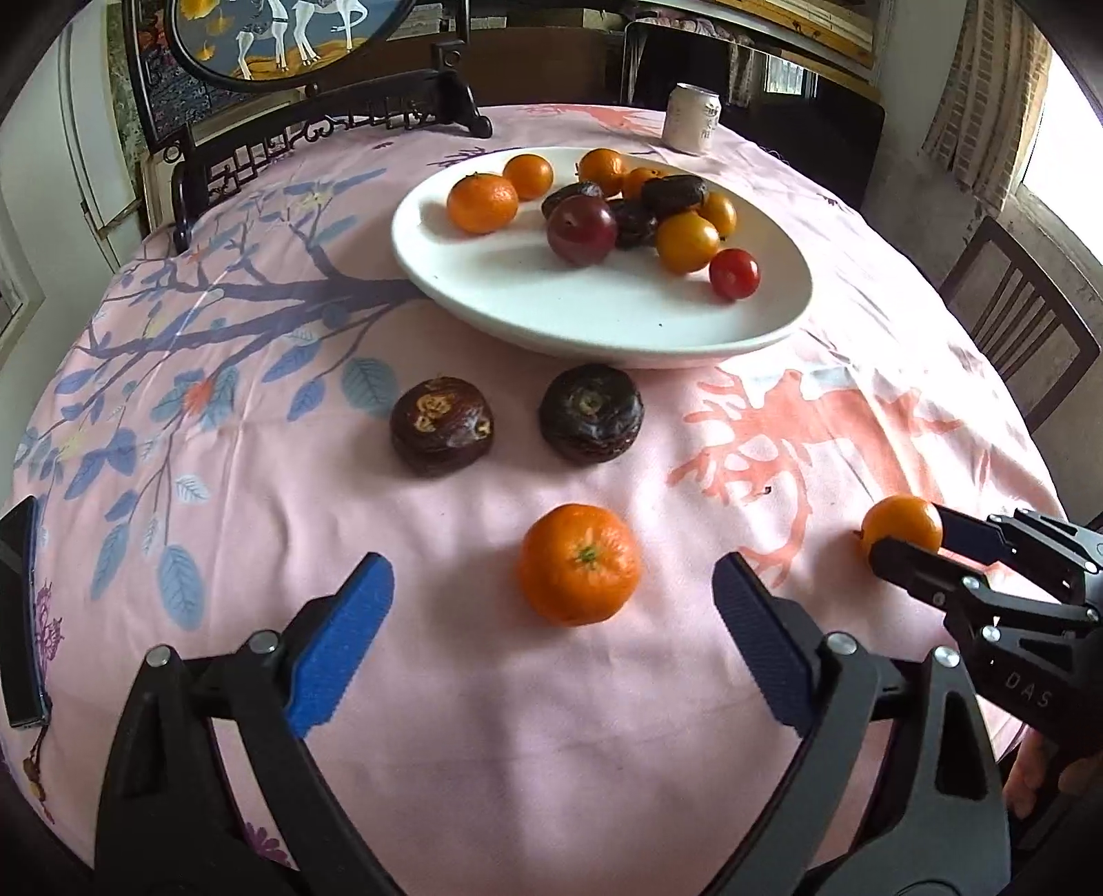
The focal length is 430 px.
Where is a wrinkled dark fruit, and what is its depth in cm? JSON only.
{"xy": [591, 409], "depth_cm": 15.9}
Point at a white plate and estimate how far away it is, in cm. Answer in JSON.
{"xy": [626, 312], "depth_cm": 20.9}
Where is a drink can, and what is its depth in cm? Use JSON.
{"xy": [691, 110], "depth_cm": 36.7}
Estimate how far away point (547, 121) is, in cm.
45.8
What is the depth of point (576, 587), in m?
0.113
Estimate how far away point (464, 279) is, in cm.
21.4
